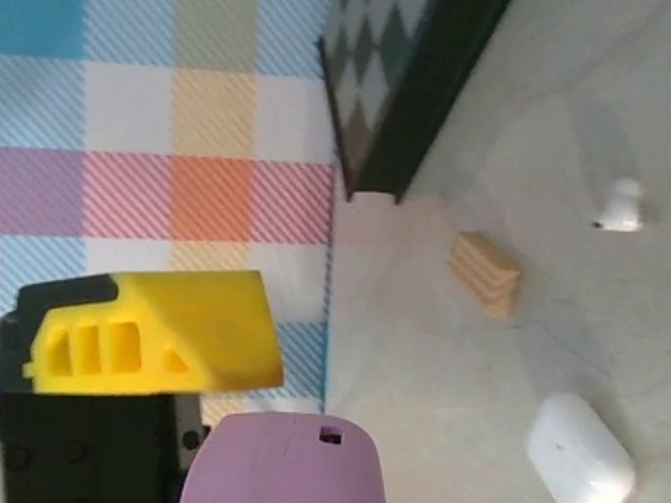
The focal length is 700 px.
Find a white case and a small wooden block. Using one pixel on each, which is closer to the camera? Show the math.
White case: pixel (580, 459), depth: about 30.4 cm
Small wooden block: pixel (486, 270), depth: about 39.5 cm
Compare the depths: 30.4 < 39.5
Answer: white case
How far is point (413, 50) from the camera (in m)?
0.424
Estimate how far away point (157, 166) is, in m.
0.730
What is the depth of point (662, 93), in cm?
28.4
